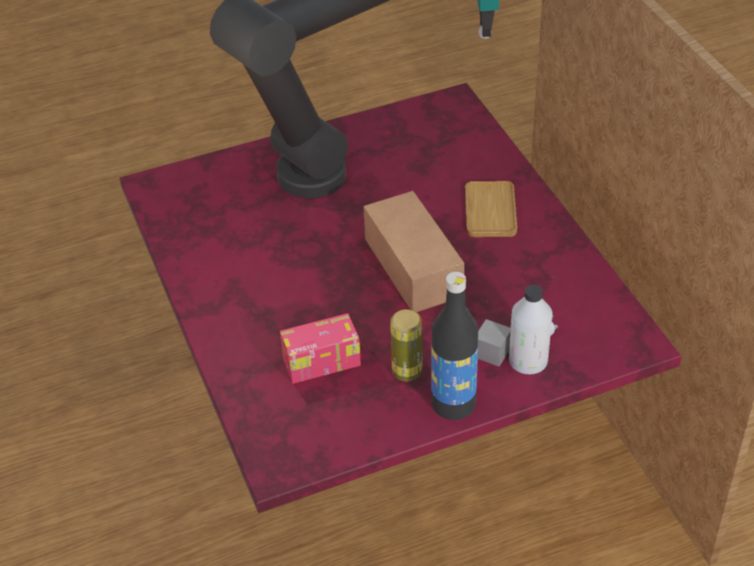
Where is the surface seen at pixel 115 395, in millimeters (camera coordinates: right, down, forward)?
(-659, 284, 3293)

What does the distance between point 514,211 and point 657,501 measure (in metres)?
0.865

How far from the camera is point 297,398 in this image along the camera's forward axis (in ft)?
7.443

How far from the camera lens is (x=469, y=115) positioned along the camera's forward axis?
2825 millimetres

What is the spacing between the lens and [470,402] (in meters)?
2.208

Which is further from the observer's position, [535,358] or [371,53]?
[371,53]

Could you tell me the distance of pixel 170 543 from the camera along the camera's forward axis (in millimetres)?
2973

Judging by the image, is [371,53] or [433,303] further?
[371,53]

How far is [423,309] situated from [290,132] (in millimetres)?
443

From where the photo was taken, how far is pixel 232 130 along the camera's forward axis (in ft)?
13.288

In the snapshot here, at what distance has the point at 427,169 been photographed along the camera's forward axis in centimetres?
269.9

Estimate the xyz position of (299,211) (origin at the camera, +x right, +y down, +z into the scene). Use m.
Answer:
(-0.155, -0.144, 2.618)

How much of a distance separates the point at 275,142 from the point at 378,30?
1.893m

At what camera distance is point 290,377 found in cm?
229.6

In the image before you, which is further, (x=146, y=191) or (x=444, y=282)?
(x=146, y=191)

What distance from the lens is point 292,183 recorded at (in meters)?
2.628

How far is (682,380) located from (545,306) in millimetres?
665

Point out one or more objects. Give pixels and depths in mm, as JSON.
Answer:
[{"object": "tray", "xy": [490, 209], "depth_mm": 2601}]
